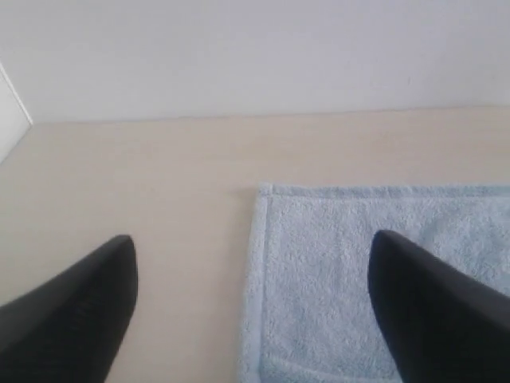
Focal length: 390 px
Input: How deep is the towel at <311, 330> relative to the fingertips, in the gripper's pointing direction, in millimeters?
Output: 179 mm or so.
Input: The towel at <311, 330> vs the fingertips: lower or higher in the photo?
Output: In the photo, the towel at <311, 330> appears lower than the fingertips.
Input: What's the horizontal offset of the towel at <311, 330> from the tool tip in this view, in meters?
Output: 0.050 m right, more or less.
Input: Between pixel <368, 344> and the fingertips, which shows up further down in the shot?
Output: Pixel <368, 344> is further down in the shot.
